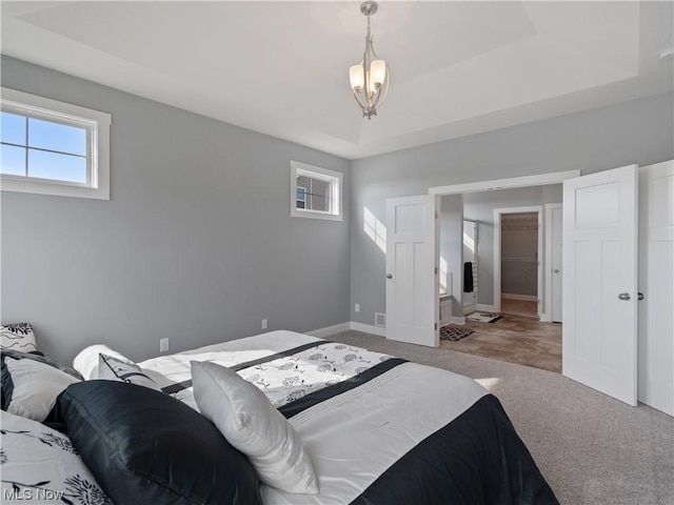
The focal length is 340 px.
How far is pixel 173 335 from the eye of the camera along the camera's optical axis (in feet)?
11.4

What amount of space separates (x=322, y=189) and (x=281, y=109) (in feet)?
5.94

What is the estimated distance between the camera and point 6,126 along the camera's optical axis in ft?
8.60

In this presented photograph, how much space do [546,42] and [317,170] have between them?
9.99 feet

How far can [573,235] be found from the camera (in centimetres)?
354

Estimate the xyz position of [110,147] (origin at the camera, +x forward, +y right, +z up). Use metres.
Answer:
(3.05, -2.03, 0.94)

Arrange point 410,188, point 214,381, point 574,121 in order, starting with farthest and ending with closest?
point 410,188 → point 574,121 → point 214,381

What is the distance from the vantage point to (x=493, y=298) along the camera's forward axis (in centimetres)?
737

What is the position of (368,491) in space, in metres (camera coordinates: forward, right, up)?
(1.05, 0.10, -0.74)

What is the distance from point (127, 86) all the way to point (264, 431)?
334 cm

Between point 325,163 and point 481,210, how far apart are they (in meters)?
4.12

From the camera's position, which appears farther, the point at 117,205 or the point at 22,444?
the point at 117,205

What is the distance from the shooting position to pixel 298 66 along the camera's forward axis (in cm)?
337

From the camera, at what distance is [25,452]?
0.72m

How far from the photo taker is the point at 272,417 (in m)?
1.06

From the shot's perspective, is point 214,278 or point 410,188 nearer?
point 214,278

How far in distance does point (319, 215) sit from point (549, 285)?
443 cm

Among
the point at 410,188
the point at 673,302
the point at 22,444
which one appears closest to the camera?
the point at 22,444

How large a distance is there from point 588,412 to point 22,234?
4.70 metres

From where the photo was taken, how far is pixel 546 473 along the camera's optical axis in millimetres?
2033

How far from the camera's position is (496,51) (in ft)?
10.4

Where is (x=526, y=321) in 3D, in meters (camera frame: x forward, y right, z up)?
(6.30, 3.49, -1.27)

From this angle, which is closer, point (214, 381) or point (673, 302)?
point (214, 381)
